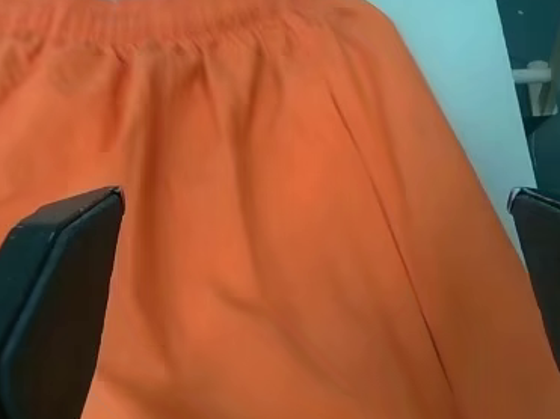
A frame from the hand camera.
1. Would the spot at (x=207, y=62) be farther from the viewpoint than the spot at (x=474, y=394)?
yes
2. How far from the camera would you say the spot at (x=148, y=272) is in cm? No need to be exact. Tell me briefly.
23 centimeters or so.
3. The spot at (x=411, y=243) — depth in cm? No need to be exact. Tell me briefly.
Roughly 22 centimeters.
4. Need depth of the spot at (x=492, y=146) from the camera. Use cm. No need to be exact. Tell me briefly.
Approximately 25 centimeters.
5. Range to the spot at (x=421, y=282) in cm? No need to be exact. Tell me briefly.
22 centimeters from the camera.
6. Does the spot at (x=343, y=20) sit beyond the 67 centimeters mark from the camera?
no
7. How long would a straight line from the spot at (x=207, y=62) to the spot at (x=411, y=243) be in cm? No need to be exact. Tell me briefly.
Close to 12 centimeters.
